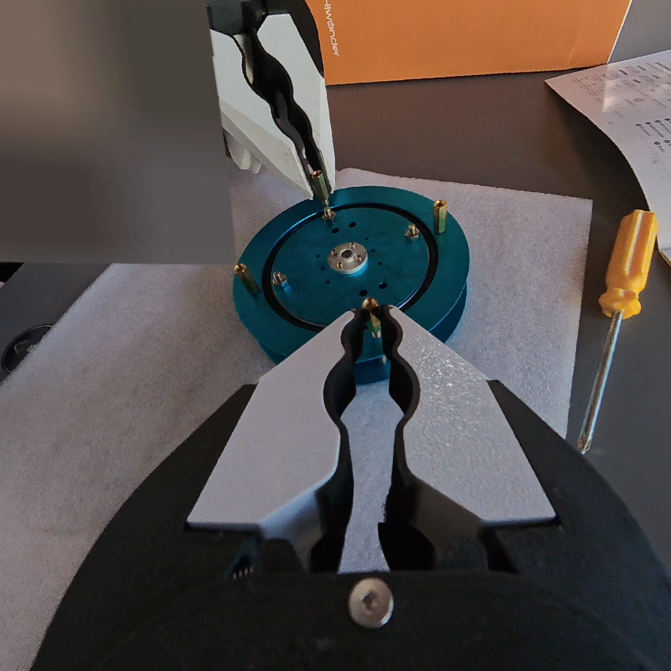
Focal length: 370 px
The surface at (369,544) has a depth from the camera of 5.5 inches.
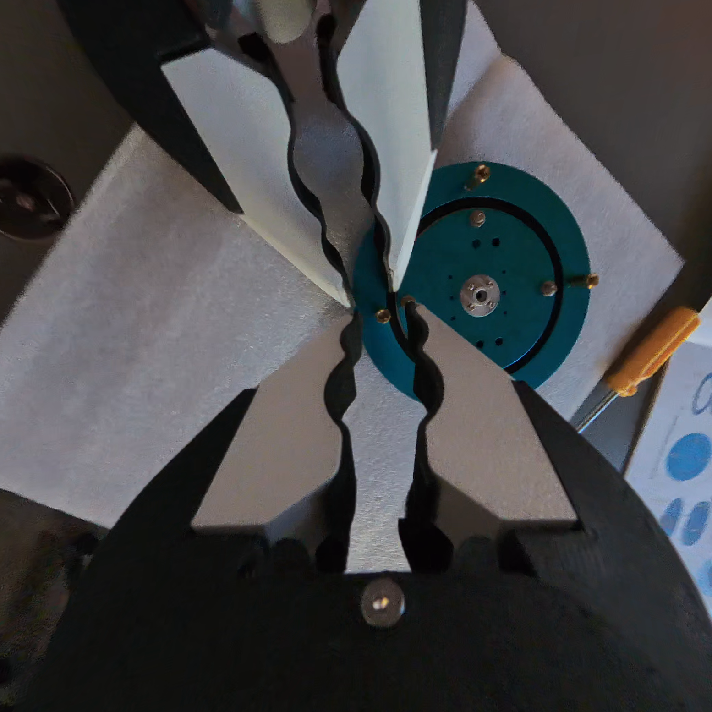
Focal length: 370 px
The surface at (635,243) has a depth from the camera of 8.2 inches.
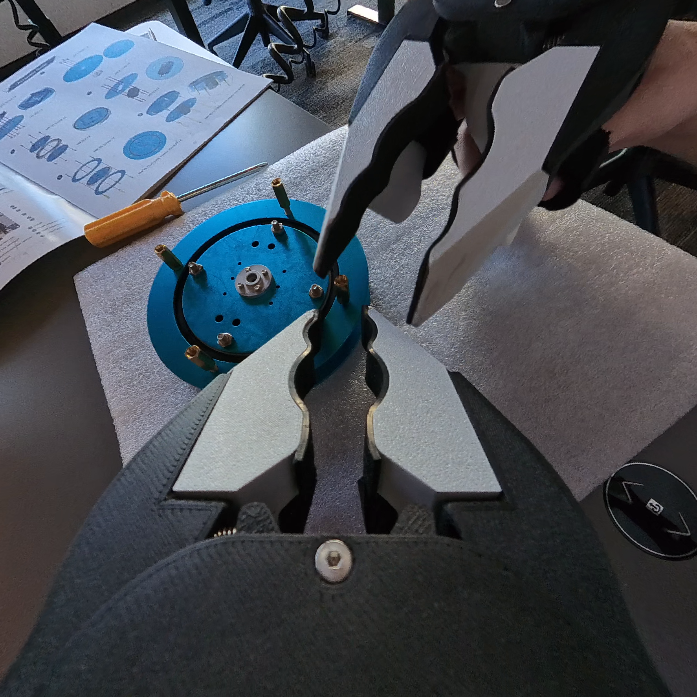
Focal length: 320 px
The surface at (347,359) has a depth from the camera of 6.6 inches.
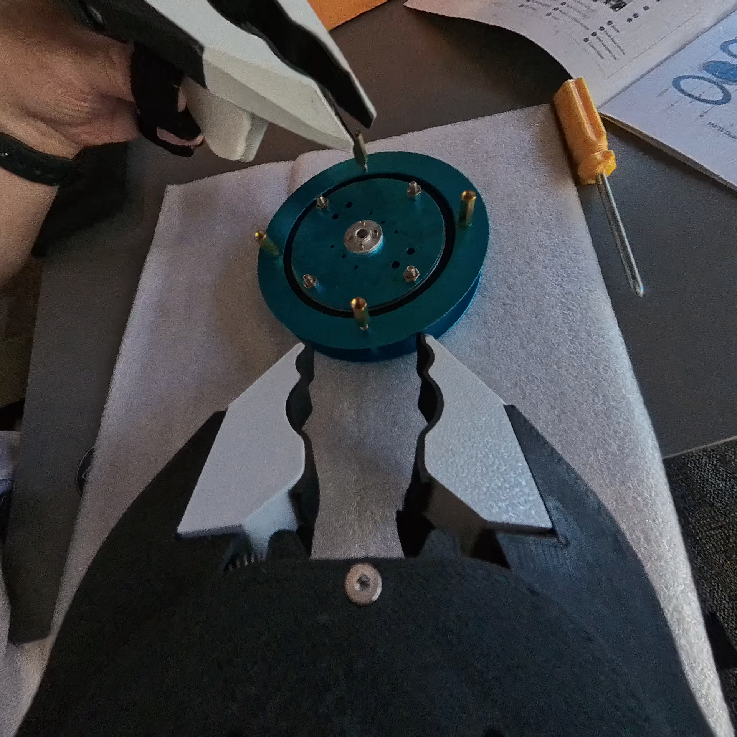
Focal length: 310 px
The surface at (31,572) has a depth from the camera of 6.6 inches.
